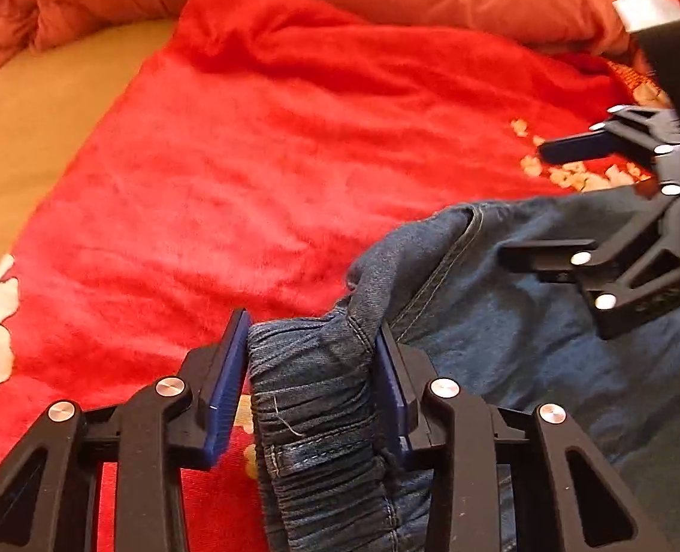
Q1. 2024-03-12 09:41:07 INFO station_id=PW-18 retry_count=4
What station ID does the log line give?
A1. The station ID is PW-18.

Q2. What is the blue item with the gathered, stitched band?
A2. It is a piece of denim clothing with an elasticated waistband.

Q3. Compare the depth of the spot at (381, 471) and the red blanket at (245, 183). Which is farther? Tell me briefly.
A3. I'd go with the red blanket at (245, 183).

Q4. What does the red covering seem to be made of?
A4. Soft, plush fabric

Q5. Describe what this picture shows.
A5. A black gripper with blue pads is at the gathered band of a blue denim garment lying on a red cloth, while a second gripper reaches in from the right.

